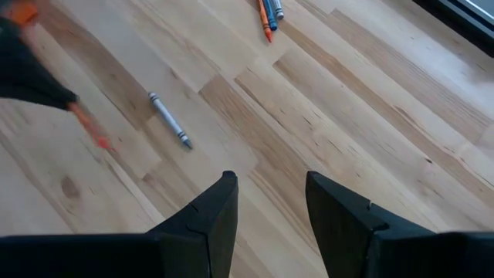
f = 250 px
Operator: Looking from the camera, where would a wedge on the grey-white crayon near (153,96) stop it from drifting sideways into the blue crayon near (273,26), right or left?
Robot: Right.
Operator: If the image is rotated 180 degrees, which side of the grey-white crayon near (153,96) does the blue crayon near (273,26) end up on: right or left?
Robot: Left.
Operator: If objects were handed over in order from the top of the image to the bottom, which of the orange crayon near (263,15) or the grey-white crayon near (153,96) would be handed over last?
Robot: The grey-white crayon.
